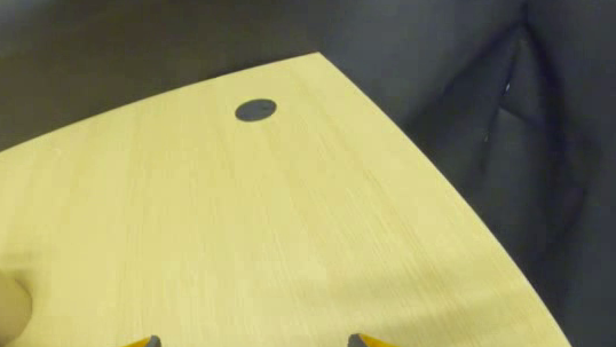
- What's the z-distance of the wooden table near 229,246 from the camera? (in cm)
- 29.0 cm
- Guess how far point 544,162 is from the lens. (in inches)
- 25.7 in
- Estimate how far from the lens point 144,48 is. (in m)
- 0.489 m
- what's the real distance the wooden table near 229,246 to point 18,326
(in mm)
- 208 mm
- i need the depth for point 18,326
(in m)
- 0.225 m
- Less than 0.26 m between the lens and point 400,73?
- no
